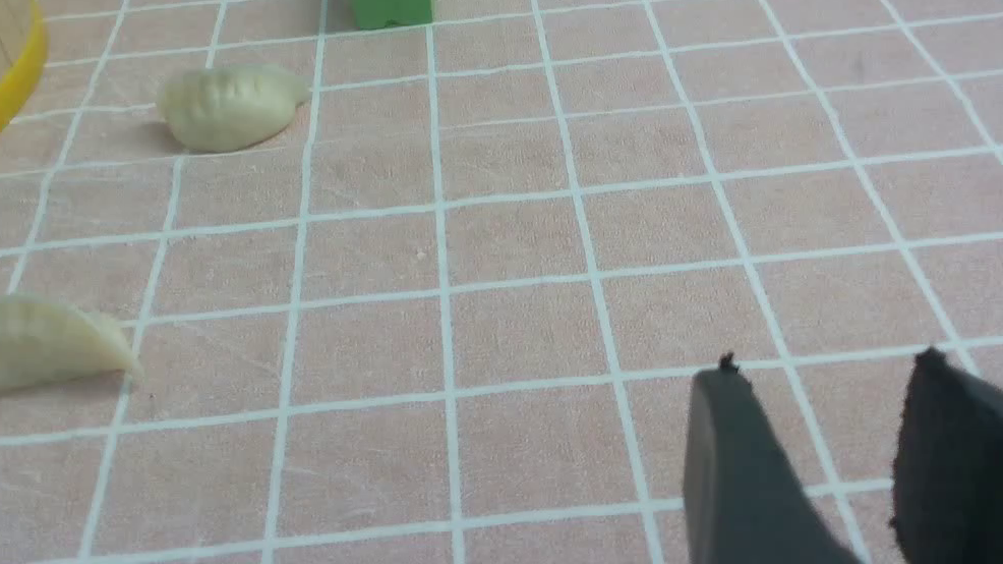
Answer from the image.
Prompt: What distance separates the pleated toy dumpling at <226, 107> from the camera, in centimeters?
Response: 34.9

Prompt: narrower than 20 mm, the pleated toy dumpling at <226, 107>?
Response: no

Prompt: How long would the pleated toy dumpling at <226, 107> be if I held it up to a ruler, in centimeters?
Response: 5.7

